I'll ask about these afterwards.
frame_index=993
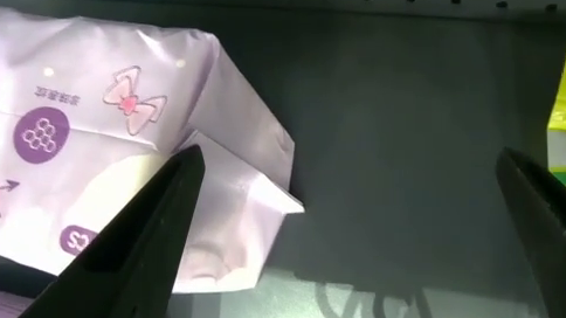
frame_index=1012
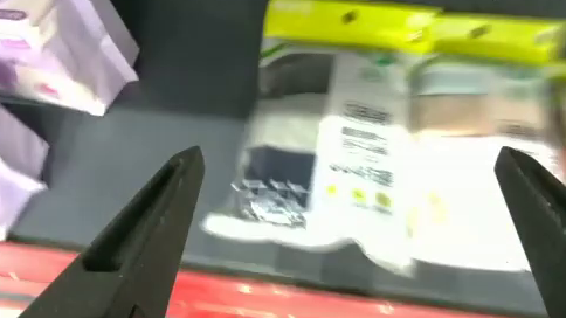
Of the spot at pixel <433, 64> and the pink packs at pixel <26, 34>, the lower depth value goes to the pink packs at pixel <26, 34>.
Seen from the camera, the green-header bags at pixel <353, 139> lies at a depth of 0.29 metres.
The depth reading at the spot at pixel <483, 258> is 0.26 metres.
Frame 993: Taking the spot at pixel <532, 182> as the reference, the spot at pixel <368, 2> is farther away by 0.13 metres.
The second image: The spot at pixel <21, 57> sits 0.31 metres from the camera.
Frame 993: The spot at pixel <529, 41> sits 0.20 metres from the camera.
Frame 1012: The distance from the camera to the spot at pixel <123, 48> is 0.37 metres.
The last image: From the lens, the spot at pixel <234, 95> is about 0.37 metres away.
